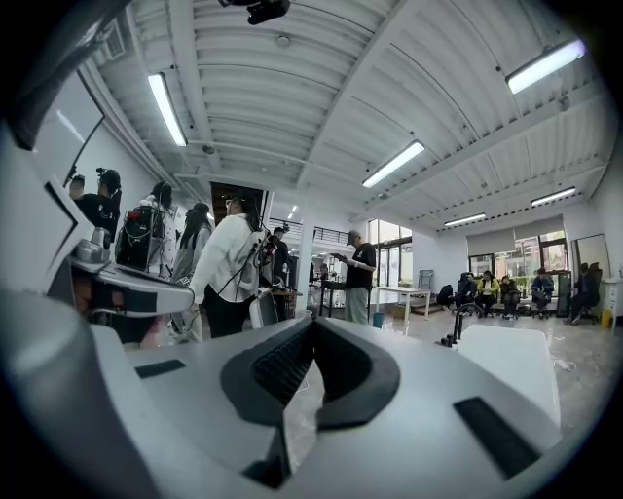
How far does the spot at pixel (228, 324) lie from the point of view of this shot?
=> 80.5 cm
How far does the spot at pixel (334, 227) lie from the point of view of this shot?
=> 530.9 cm
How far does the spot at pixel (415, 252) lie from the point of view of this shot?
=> 537.2 cm
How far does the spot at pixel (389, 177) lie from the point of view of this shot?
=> 259.4 cm
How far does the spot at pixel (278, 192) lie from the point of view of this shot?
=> 322.5 cm
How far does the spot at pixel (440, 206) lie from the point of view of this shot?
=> 311.7 cm
